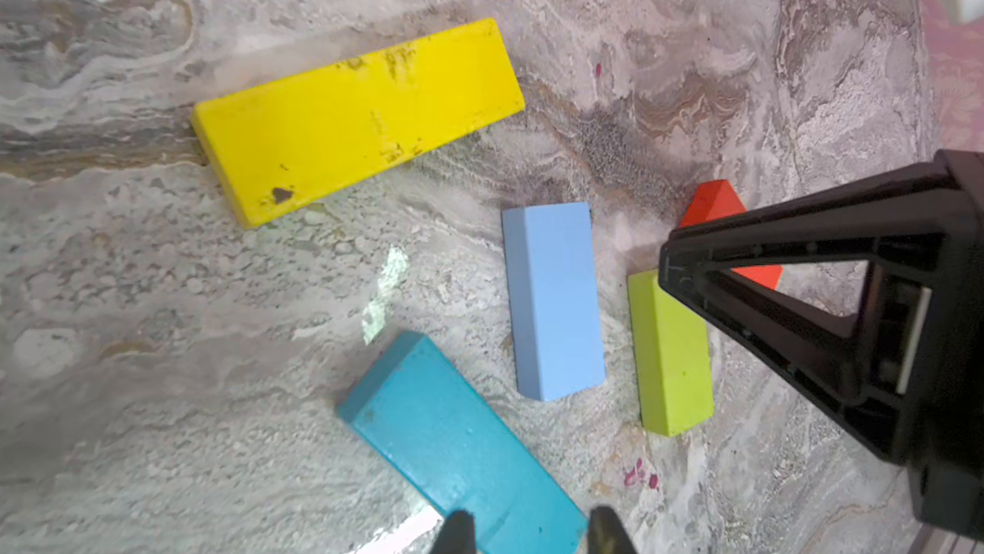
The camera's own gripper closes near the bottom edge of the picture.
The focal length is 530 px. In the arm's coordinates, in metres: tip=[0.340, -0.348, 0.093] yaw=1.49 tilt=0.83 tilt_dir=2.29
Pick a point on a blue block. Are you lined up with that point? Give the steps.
Blue block: at (415, 409)
Where the gripper would land, going straight down: (397, 450)
Offset right in the picture: about 0.004 m
Offset up in the picture: about 0.009 m
Picture right, in the arm's axes = (cos(yaw), sin(yaw)) = (cos(1.49), sin(1.49)) = (0.081, 0.997)
Picture up, in the arm's axes = (-sin(yaw), cos(yaw)) = (-0.997, 0.081)
Move = offset right * picture right + offset up * picture up = 0.004 * (0.081, 0.997) + 0.009 * (-0.997, 0.081) = (-0.009, 0.005) m
Target = tip + move = (0.340, -0.348) + (-0.009, 0.005) = (0.331, -0.343) m
Length of the move = sqrt((-0.009)^2 + 0.005^2) = 0.010 m
Lined up (within 0.02 m)? 0.010 < 0.02, so yes
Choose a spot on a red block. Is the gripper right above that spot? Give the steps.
Red block: at (709, 192)
Where the gripper would land, going straight down: (397, 450)
Offset right in the picture: about 0.146 m
Offset up in the picture: about 0.079 m
Picture right, in the arm's axes = (cos(yaw), sin(yaw)) = (cos(1.49), sin(1.49)) = (0.081, 0.997)
Picture up, in the arm's axes = (-sin(yaw), cos(yaw)) = (-0.997, 0.081)
Move = offset right * picture right + offset up * picture up = 0.146 * (0.081, 0.997) + 0.079 * (-0.997, 0.081) = (-0.067, 0.152) m
Target = tip + move = (0.340, -0.348) + (-0.067, 0.152) = (0.273, -0.196) m
Length of the move = sqrt((-0.067)^2 + 0.152^2) = 0.166 m
Lined up (within 0.02 m)? 0.166 >= 0.02, so no
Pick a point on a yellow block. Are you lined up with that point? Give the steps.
Yellow block: at (299, 136)
Where the gripper would land, going straight down: (397, 450)
Offset right in the picture: about -0.028 m
Offset up in the picture: about 0.075 m
Picture right, in the arm's axes = (cos(yaw), sin(yaw)) = (cos(1.49), sin(1.49)) = (0.081, 0.997)
Picture up, in the arm's axes = (-sin(yaw), cos(yaw)) = (-0.997, 0.081)
Move = offset right * picture right + offset up * picture up = -0.028 * (0.081, 0.997) + 0.075 * (-0.997, 0.081) = (-0.077, -0.022) m
Target = tip + move = (0.340, -0.348) + (-0.077, -0.022) = (0.263, -0.370) m
Length of the move = sqrt((-0.077)^2 + (-0.022)^2) = 0.080 m
Lined up (within 0.02 m)? 0.080 >= 0.02, so no
